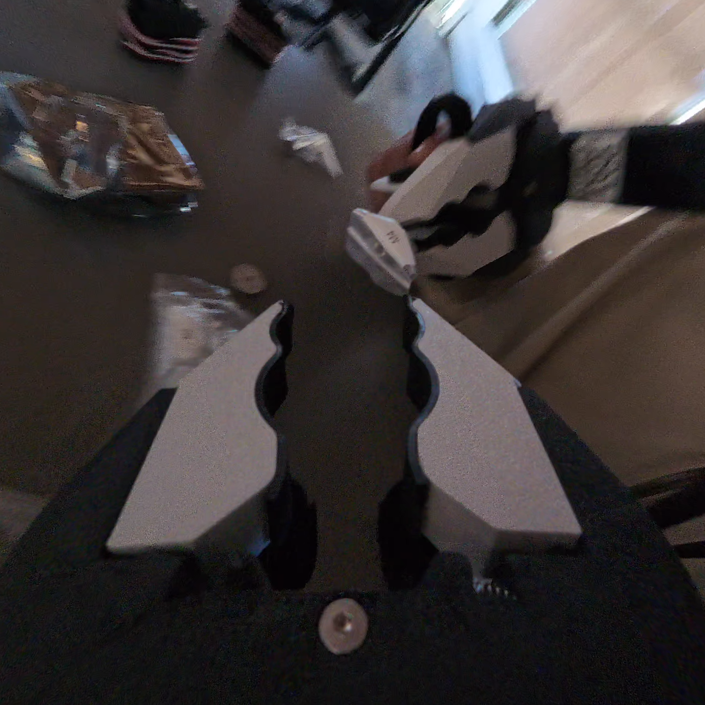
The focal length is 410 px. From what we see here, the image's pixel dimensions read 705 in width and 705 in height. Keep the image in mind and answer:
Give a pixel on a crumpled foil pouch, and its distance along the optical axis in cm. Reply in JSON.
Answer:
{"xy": [86, 138], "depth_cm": 18.3}

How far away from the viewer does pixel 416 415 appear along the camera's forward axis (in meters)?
0.296

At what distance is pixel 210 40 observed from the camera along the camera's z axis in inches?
12.80

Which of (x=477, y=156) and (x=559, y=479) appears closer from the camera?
(x=559, y=479)

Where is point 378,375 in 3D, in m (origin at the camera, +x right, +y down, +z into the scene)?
(0.018, 0.016, 0.288)

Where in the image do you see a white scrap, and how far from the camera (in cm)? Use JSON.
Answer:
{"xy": [311, 146], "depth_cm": 34.1}

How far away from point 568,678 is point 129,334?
19.6 cm

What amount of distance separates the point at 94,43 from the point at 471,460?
325mm

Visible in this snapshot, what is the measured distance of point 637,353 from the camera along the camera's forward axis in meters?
0.252

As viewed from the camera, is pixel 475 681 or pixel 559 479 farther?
pixel 559 479

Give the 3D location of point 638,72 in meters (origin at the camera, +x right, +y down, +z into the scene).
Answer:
(1.607, -1.570, 2.256)

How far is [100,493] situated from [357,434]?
0.625 feet

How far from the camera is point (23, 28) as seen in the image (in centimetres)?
22.1

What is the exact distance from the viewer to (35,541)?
0.063 m

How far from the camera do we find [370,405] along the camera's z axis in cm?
27.1

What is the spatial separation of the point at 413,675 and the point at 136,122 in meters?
0.261

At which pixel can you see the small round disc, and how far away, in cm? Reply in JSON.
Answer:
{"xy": [246, 277], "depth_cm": 24.6}

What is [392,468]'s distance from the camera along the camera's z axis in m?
0.261

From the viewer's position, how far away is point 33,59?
217 millimetres
